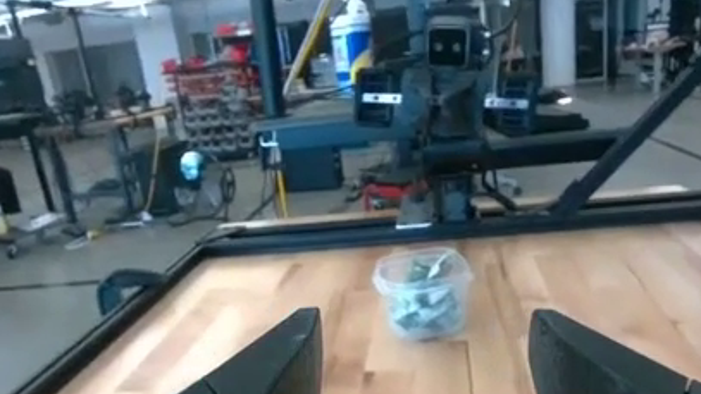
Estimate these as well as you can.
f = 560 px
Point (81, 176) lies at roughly 3.78m from the camera.
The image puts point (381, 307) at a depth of 0.55m.
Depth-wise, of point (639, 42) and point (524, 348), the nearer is point (524, 348).
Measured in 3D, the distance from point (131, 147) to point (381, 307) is 3.36m.
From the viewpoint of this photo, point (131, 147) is 3.58m away.
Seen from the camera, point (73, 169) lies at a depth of 3.81m.
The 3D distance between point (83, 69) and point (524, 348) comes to 4.19m.
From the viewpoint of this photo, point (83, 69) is 4.00m away.
